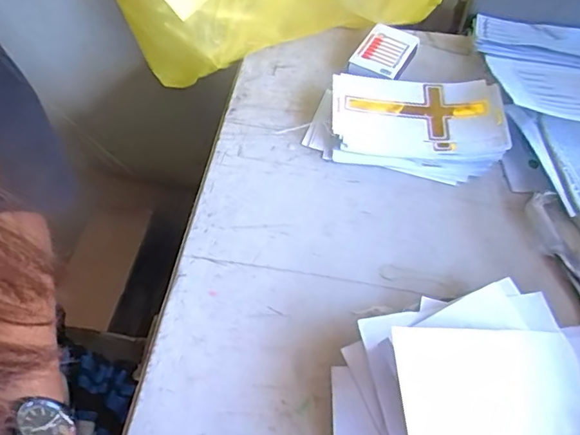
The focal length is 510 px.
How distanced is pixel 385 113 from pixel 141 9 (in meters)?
0.188

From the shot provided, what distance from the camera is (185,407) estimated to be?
0.835 feet

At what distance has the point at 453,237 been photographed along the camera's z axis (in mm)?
310

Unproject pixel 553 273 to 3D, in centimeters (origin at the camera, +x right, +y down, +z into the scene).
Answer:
(15.4, 3.3, 29.9)

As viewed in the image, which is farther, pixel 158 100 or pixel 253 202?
pixel 158 100

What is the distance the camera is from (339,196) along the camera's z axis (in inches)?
12.87

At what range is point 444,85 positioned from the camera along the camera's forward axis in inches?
14.32

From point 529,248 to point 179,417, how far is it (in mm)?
220

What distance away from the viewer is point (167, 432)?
249mm

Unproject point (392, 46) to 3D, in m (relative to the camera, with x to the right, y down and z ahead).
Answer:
(0.078, -0.130, 0.389)

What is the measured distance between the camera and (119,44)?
63.0 cm

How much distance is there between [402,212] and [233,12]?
18.2cm

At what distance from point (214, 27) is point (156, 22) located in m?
0.042

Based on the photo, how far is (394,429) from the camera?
239mm

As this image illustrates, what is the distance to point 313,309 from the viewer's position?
0.286 m

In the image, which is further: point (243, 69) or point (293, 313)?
point (243, 69)

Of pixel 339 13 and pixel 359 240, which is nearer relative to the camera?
pixel 359 240

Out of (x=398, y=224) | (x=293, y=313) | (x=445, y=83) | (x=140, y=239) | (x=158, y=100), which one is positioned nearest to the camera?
(x=293, y=313)

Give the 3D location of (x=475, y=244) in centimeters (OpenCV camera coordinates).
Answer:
(11.1, 1.6, 30.6)

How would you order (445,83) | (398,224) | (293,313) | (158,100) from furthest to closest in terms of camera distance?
(158,100) > (445,83) > (398,224) > (293,313)

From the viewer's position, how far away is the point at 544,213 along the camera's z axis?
1.032 feet

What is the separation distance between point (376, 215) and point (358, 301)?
0.196ft

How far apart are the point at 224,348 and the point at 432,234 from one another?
0.464 ft
